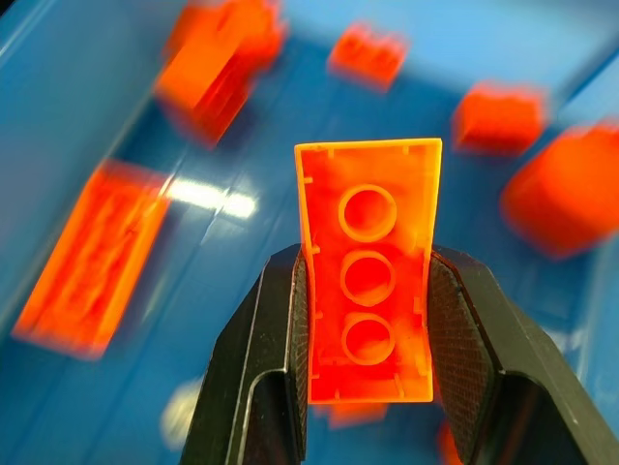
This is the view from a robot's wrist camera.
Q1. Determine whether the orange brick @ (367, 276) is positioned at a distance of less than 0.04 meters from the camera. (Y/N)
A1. N.

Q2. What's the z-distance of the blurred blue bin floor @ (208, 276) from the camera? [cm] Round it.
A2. 16 centimeters.

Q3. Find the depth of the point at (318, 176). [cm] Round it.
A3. 9 centimeters.

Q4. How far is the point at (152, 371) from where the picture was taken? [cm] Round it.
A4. 14 centimeters.

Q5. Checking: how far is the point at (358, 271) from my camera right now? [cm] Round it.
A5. 9 centimeters.

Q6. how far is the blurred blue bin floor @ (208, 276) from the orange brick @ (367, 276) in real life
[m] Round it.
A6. 0.09 meters.

